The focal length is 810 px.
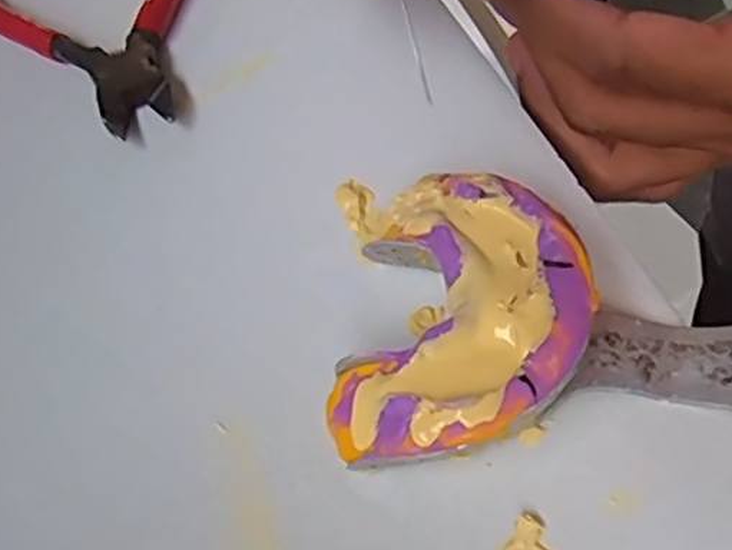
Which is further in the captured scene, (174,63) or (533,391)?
(174,63)

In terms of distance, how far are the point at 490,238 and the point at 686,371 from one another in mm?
51

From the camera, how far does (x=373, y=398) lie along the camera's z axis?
6.39 inches

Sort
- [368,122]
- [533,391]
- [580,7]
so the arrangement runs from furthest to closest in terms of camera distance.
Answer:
[368,122] > [580,7] > [533,391]

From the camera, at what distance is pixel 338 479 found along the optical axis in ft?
0.563

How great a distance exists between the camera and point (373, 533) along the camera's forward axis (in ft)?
0.541

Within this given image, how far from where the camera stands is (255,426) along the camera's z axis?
18.2 centimetres

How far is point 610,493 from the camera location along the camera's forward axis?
0.528 ft

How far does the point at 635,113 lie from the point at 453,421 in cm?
10.7

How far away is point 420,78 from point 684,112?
0.075m

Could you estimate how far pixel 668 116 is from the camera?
209 mm

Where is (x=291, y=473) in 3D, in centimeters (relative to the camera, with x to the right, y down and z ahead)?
(-1.6, 4.2, 17.4)

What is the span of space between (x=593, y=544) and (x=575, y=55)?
0.377 ft

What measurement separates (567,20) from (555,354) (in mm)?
88

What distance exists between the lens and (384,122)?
24.2 cm

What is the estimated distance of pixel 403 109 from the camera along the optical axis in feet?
0.791

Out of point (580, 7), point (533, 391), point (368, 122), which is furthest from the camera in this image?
point (368, 122)

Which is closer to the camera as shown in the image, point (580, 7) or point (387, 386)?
point (387, 386)

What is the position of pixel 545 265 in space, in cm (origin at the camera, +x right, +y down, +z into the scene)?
(3.7, -0.2, 16.6)

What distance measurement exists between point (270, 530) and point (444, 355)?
5.1 cm

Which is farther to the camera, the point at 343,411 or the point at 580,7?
the point at 580,7

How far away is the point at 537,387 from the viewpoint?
6.07 inches

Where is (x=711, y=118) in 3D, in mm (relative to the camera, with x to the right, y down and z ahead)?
(89, -40, 205)
